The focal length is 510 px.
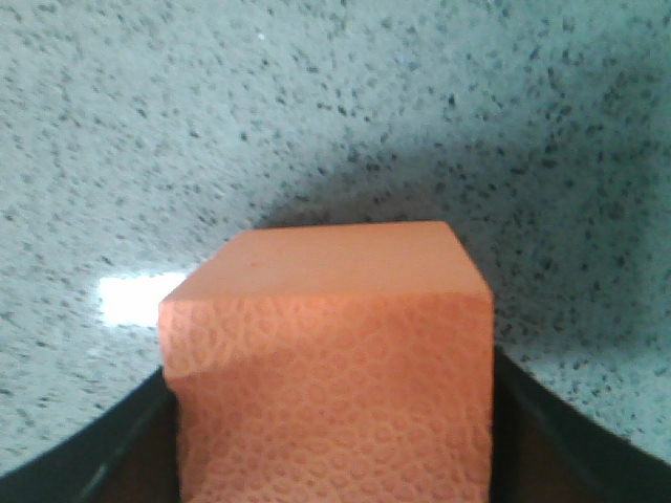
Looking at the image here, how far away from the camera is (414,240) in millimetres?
128

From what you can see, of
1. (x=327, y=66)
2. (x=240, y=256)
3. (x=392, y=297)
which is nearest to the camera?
(x=392, y=297)

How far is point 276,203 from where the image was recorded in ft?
0.508

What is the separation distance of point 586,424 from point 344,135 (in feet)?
0.319

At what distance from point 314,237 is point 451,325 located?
2.21 inches

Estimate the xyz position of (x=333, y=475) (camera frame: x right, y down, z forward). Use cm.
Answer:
(0.0, 4.5, 9.9)

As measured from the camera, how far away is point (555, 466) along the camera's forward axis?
2.80 inches

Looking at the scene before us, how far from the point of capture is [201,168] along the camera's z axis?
155 mm

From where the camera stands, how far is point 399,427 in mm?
96

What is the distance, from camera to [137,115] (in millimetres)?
154

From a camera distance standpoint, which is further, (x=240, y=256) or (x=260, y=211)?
(x=260, y=211)

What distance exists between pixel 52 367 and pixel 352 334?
0.128 m

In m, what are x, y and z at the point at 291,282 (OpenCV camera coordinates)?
(-0.008, 0.008, 0.101)

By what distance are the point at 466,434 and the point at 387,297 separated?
0.029m

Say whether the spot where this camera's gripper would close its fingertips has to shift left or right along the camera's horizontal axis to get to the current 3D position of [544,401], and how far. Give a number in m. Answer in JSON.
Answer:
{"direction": "right", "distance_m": 0.032}

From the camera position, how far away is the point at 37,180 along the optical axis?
16.1 cm

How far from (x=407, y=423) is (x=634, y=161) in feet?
0.327

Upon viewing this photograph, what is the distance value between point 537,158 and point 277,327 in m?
0.092

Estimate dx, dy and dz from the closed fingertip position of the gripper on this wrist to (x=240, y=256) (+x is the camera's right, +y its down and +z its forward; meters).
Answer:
(-0.025, -0.028, 0.008)

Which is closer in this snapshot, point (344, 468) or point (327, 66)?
point (344, 468)

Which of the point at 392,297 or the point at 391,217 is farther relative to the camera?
the point at 391,217

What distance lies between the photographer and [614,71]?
5.45 inches

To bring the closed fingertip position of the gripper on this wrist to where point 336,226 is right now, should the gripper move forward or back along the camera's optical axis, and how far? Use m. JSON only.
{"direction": "forward", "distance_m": 0.035}

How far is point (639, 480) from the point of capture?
64 millimetres

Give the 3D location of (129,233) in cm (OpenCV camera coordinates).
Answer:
(-6.3, -0.2, 16.1)

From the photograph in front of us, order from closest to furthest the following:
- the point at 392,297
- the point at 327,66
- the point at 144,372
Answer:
the point at 392,297 < the point at 327,66 < the point at 144,372

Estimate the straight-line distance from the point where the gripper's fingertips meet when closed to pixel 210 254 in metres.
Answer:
0.066
